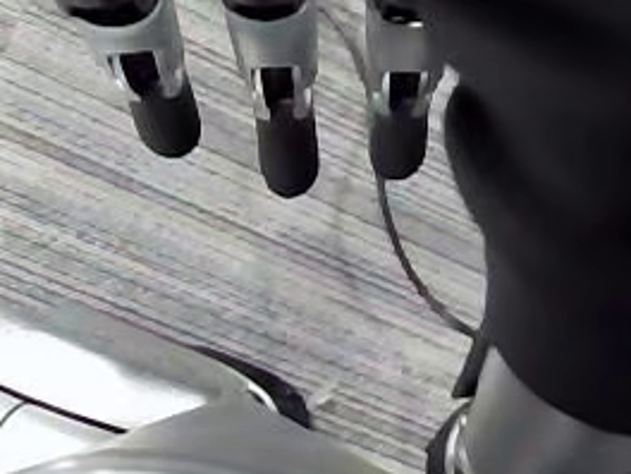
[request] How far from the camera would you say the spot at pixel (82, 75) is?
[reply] 0.56 m
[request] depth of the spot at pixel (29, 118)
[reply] 0.54 m
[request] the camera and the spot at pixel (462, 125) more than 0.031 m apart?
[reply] Yep
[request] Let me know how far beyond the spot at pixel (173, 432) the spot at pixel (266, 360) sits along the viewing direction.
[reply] 0.32 m
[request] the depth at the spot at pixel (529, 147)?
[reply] 0.06 m
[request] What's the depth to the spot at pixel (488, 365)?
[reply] 0.07 m
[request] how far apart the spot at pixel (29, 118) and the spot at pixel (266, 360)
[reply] 0.25 m
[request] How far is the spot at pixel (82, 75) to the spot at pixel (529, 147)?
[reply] 0.55 m
